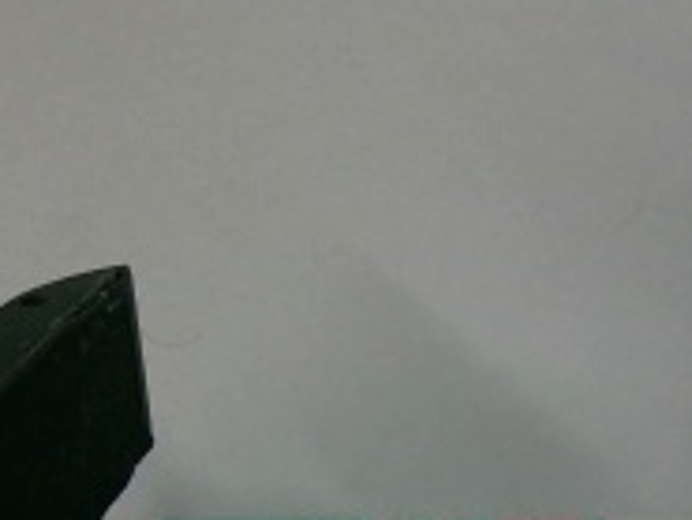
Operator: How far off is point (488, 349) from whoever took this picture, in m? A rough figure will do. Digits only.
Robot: 0.13
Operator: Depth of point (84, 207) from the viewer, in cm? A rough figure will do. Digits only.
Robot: 17
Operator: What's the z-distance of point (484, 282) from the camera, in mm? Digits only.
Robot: 139
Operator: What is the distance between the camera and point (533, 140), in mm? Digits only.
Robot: 151
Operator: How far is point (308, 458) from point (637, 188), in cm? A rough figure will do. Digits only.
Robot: 7
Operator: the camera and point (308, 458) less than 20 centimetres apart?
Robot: yes
